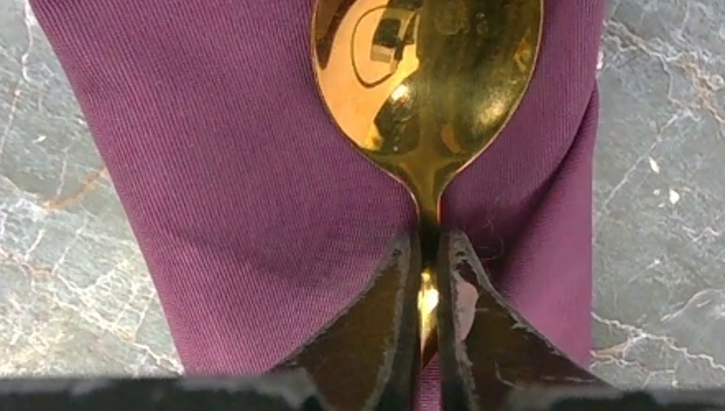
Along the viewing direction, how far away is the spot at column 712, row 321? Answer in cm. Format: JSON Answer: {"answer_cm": 17.9}
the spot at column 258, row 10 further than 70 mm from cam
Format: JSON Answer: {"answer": true}
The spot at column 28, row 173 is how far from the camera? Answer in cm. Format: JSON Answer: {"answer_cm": 14.4}
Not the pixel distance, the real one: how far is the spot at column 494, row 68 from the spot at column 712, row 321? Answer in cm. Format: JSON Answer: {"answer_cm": 9.9}
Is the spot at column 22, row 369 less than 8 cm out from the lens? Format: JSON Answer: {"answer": false}
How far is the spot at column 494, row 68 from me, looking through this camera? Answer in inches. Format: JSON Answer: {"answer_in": 5.2}
